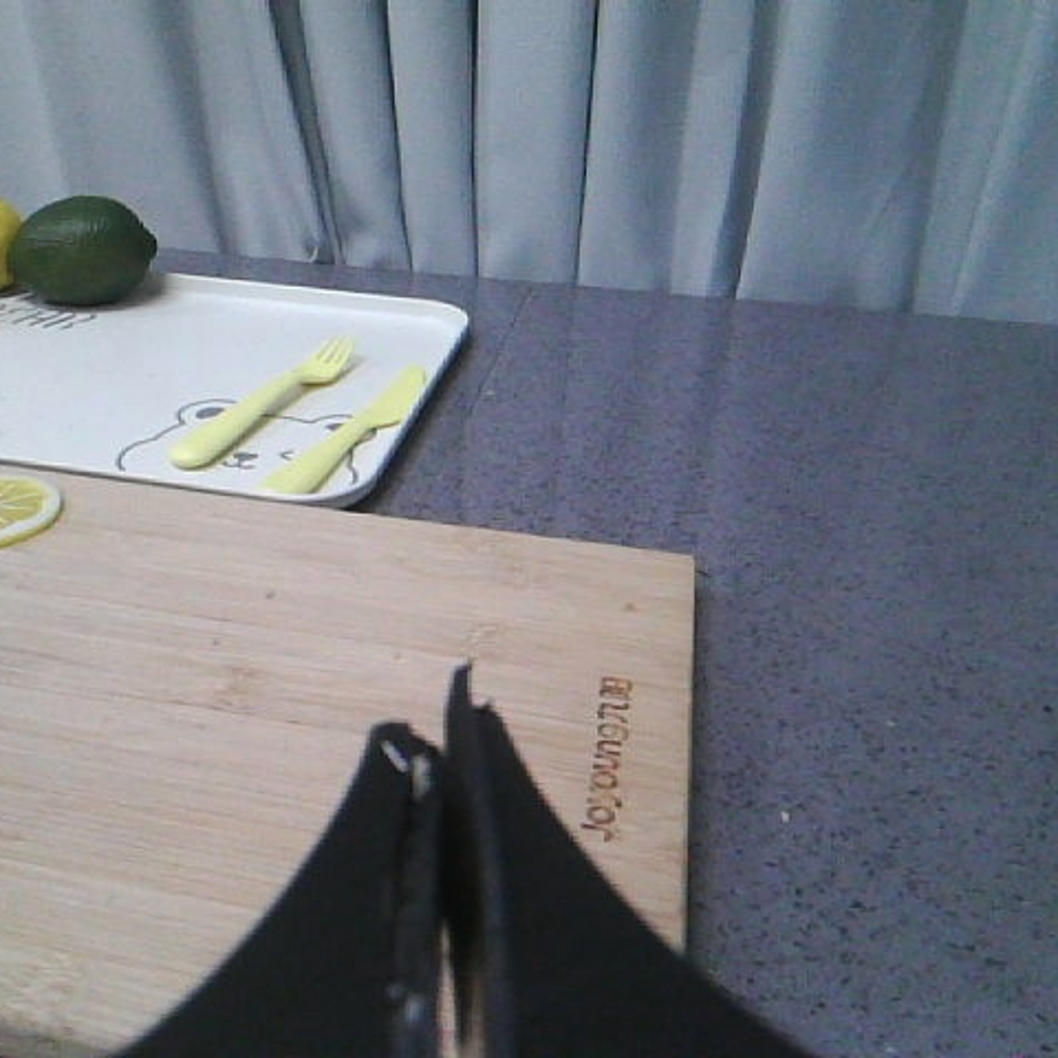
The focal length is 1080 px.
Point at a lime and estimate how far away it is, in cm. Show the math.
Position in the image: (80, 252)
Edge pixels: (9, 251), (155, 251)
Size in the image = 155 - 9 = 146 px
True size ≈ 8.7 cm
Distance = focal length · true size / size in the image = 1080 · 8.7 / 146 = 64.4 cm
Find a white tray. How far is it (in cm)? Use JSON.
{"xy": [16, 380], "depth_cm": 59.1}
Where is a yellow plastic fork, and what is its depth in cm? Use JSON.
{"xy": [201, 446], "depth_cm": 51.5}
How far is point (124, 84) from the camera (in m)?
0.775
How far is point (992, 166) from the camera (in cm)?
66.2
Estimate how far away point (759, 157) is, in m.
0.704
